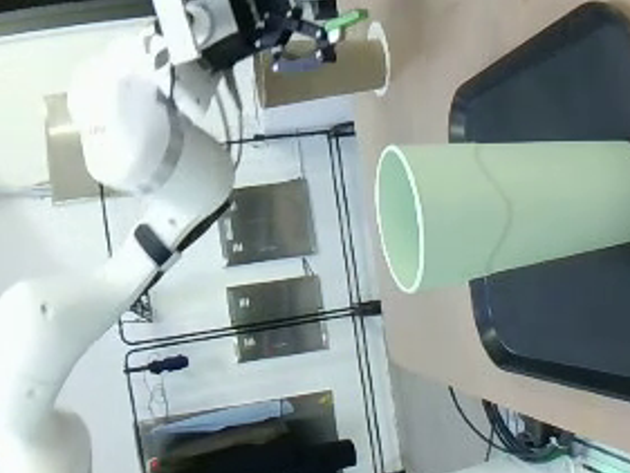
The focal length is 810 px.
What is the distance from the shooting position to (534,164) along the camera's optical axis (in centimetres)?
45.8

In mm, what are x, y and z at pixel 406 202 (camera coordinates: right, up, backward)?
(56, 21, -500)

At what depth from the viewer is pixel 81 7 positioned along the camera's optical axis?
4.33m

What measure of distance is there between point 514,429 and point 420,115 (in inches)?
16.51

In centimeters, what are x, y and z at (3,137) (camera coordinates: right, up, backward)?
(-167.4, 54.2, -416.3)

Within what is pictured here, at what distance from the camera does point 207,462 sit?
12.101ft

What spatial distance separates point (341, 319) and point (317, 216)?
54.5cm

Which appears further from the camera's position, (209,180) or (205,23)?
(209,180)

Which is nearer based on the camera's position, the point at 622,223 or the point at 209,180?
the point at 622,223

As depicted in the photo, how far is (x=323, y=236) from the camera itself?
4206 millimetres

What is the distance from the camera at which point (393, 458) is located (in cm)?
412.2

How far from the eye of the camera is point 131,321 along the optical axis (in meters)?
4.04

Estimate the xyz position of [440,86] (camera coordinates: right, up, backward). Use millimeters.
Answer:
(127, 155, -822)

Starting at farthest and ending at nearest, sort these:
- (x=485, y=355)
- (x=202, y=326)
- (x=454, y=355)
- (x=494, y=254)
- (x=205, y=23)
(x=202, y=326)
(x=454, y=355)
(x=485, y=355)
(x=205, y=23)
(x=494, y=254)

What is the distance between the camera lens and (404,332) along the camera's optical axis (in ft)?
3.53

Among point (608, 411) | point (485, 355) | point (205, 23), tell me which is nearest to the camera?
point (608, 411)

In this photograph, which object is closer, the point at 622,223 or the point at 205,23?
the point at 622,223

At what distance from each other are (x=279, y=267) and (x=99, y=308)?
3.36 meters

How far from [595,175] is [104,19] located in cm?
425.8

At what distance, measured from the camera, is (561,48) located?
21.95 inches

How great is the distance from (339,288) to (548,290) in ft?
11.69

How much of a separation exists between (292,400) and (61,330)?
3393 mm

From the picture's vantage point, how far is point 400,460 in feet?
13.54
